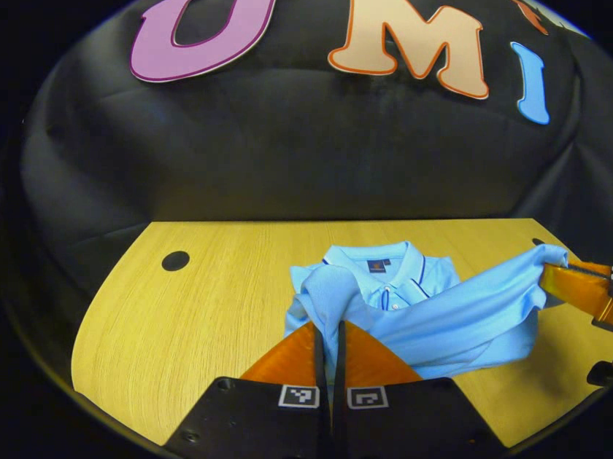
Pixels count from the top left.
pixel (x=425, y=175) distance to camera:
40 cm
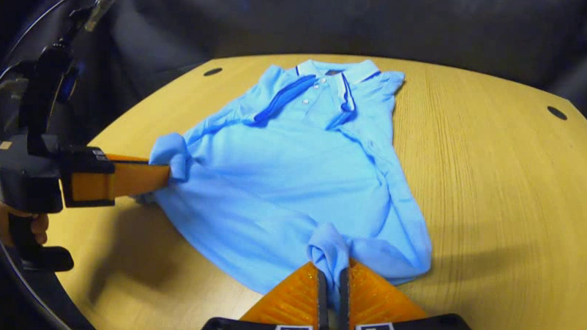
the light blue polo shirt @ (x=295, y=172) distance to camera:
25 cm
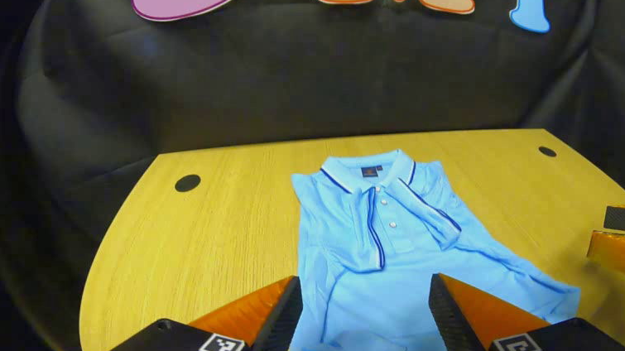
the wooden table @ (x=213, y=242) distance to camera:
35 cm
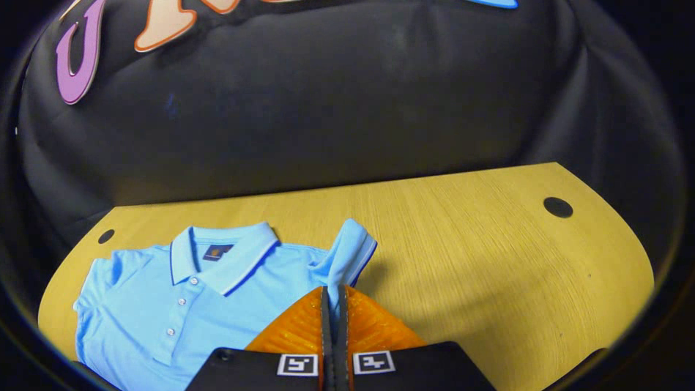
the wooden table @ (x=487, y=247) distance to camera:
23 cm
